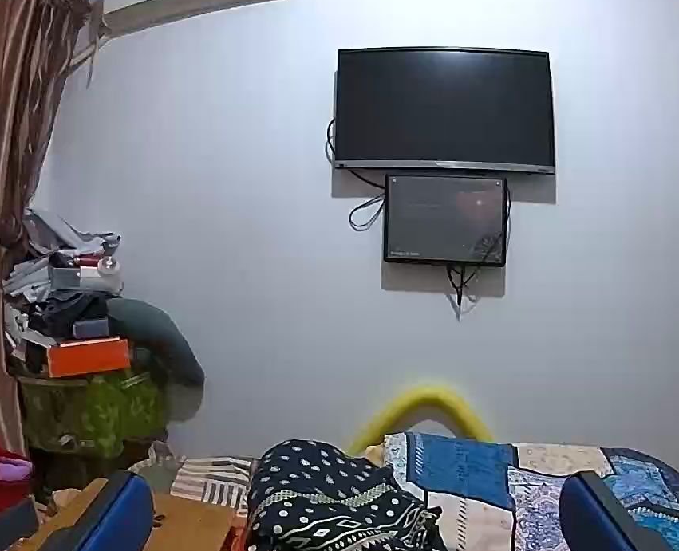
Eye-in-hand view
Say the depth of the spot at pixel (235, 197).

around 1.73 m

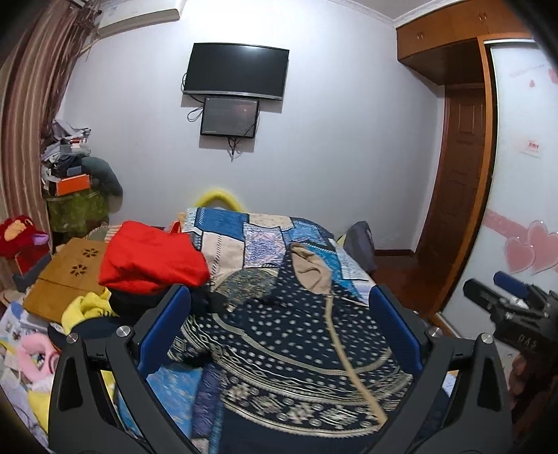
Say the depth of the spot at pixel (265, 60).

around 1.20 m

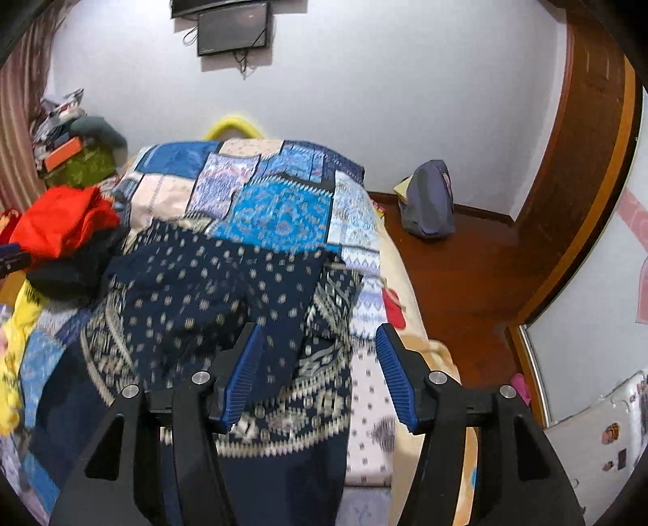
Say the depth of the spot at pixel (278, 274).

around 0.37 m

